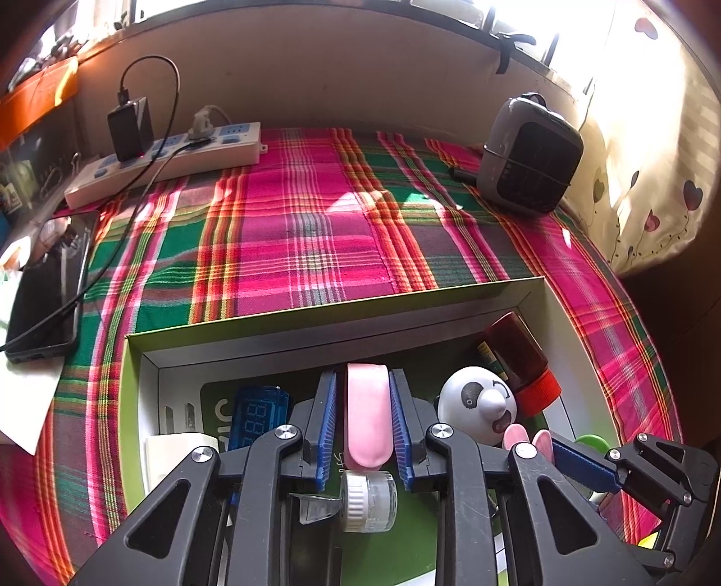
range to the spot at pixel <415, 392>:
5.3 in
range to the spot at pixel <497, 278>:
8.0 in
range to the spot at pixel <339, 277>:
6.8 in
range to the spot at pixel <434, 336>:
6.1 in
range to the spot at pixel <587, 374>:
4.9 in
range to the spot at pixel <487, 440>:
4.5 in
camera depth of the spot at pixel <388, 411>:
4.1 in
